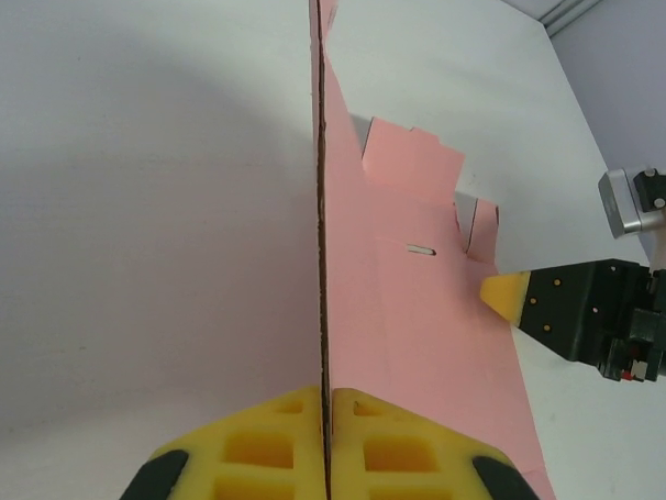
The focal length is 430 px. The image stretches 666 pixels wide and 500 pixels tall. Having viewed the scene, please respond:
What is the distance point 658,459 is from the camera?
0.389 m

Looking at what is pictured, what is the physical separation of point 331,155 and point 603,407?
31.4cm

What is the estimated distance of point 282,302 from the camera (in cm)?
21.4

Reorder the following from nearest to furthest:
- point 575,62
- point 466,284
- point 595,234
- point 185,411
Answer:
point 185,411 → point 466,284 → point 595,234 → point 575,62

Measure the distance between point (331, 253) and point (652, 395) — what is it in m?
0.393

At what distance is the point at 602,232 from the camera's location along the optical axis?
1.624 ft

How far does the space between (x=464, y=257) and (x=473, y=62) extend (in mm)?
239

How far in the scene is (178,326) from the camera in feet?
0.589

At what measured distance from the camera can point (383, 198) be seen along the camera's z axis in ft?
0.937

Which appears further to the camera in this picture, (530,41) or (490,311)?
(530,41)

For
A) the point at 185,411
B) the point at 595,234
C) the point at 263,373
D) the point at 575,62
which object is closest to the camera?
the point at 185,411

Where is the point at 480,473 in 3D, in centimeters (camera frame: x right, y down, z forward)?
(2.0, 3.1, 5.9)

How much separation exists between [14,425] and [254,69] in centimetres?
21.0

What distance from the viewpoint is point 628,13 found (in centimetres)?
59.2

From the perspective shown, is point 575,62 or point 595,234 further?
point 575,62

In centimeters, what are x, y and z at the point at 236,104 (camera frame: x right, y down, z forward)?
(-5.3, -8.1, 23.8)

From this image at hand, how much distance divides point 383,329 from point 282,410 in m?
0.173

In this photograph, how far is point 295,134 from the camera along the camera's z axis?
25.7cm

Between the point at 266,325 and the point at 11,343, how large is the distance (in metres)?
0.098

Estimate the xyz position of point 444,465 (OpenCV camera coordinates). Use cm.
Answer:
(1.6, 3.1, 6.1)

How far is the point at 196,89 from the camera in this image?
0.739 feet

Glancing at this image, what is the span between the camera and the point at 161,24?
226mm

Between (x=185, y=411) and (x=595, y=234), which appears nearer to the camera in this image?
(x=185, y=411)
